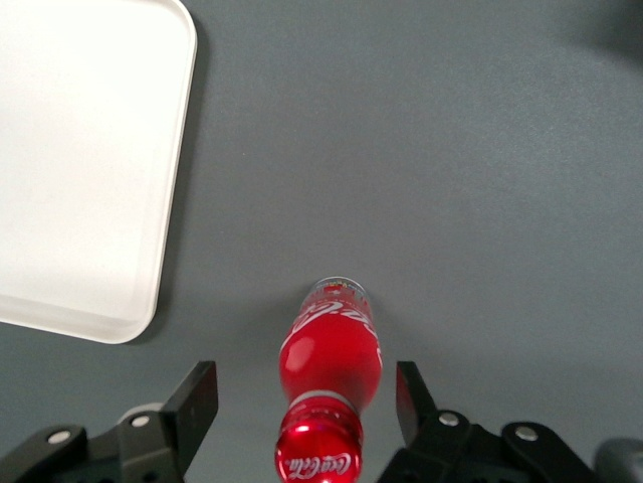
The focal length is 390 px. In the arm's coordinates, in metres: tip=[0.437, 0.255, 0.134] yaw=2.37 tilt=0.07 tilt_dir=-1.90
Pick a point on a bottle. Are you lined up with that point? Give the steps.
Bottle: at (329, 356)
Spot straight below the gripper: (302, 375)
Offset right in the picture ≈ 0.011 m
Offset up in the picture ≈ 0.002 m
Picture right, in the arm's axes = (cos(yaw), sin(yaw)) = (cos(2.37), sin(2.37)) = (-0.717, 0.697)
Picture up, in the arm's axes = (-sin(yaw), cos(yaw)) = (-0.697, -0.717)
Move = offset right · picture right + offset up · picture up = 0.011 · (-0.717, 0.697) + 0.002 · (-0.697, -0.717) = (-0.009, 0.006) m
Goal = tip + move = (0.437, 0.255) + (-0.009, 0.006) = (0.428, 0.261) m
Length of the move = √((-0.009)² + 0.006²) = 0.011 m
Lined up (within 0.02 m)? 0.011 < 0.02, so yes
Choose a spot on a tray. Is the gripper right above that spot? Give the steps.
Tray: at (96, 70)
Spot straight below the gripper: (302, 375)
Offset right in the picture ≈ -0.167 m
Offset up in the picture ≈ 0.178 m
Picture right, in the arm's axes = (cos(yaw), sin(yaw)) = (cos(2.37), sin(2.37)) = (-0.717, 0.697)
Picture up, in the arm's axes = (-sin(yaw), cos(yaw)) = (-0.697, -0.717)
Move = offset right · picture right + offset up · picture up = -0.167 · (-0.717, 0.697) + 0.178 · (-0.697, -0.717) = (-0.004, -0.244) m
Goal = tip + move = (0.437, 0.255) + (-0.004, -0.244) = (0.433, 0.011) m
Length of the move = √((-0.004)² + (-0.244)²) = 0.244 m
Lined up (within 0.02 m)? 0.244 ≥ 0.02, so no
